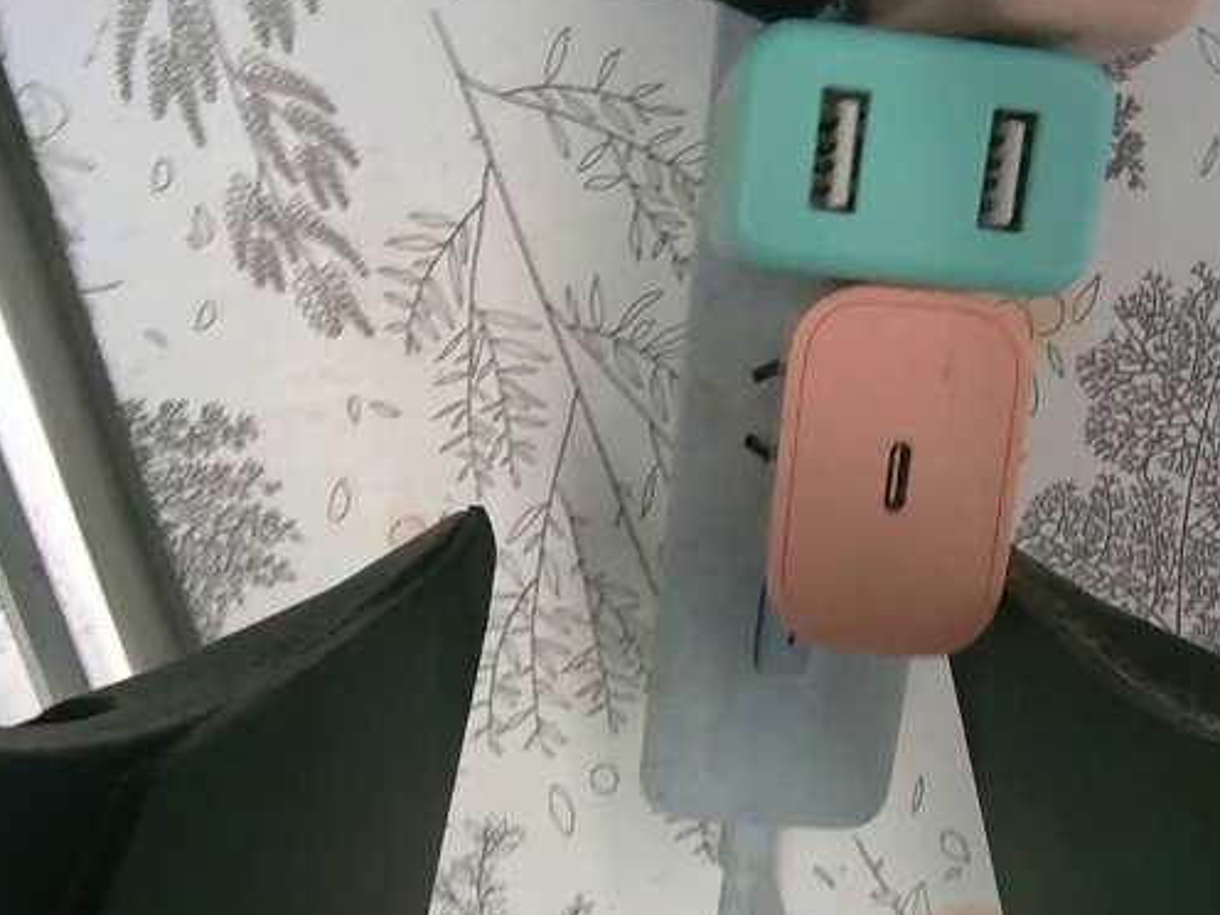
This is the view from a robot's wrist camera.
> If the true camera distance of the grey power strip were mistakenly recorded as the distance of the teal charger, would the recorded value for the teal charger be too high or too low?
A) too high B) too low
A) too high
> For a viewer looking at a mirror reflection of this photo, which item sits on the right-hand side, the teal charger or the grey power strip?
A) the teal charger B) the grey power strip
B) the grey power strip
> If y counts upward from the bottom of the image, does max(y of the teal charger, y of the grey power strip) equal the y of the teal charger?
A) no B) yes
B) yes
> Sorting detections by x descending, would the teal charger come after or before an object sitting exactly at the image centre?
A) before B) after
A) before
> Using a camera frame where z increases straight out from the lens, is the z value of the grey power strip larger than that of the teal charger?
A) yes B) no
A) yes
> From the viewpoint of someone standing in front of the camera but facing away from the lens, on which side, left or right, does the grey power strip sit relative to the oval-port plug?
A) left B) right
A) left
